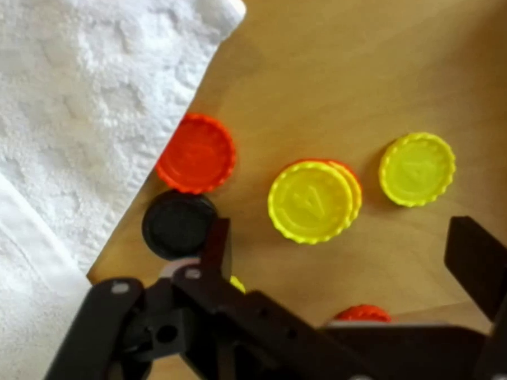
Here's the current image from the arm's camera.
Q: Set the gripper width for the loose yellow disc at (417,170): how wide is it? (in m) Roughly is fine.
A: 0.03 m.
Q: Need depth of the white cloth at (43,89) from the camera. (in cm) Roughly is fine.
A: 14 cm.
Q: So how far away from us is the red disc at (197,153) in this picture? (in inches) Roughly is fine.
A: 6 in.
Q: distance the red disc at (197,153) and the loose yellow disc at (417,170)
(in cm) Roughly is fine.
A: 9 cm.
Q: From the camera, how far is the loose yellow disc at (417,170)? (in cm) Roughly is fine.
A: 17 cm.
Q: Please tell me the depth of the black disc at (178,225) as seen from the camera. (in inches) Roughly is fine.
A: 7 in.
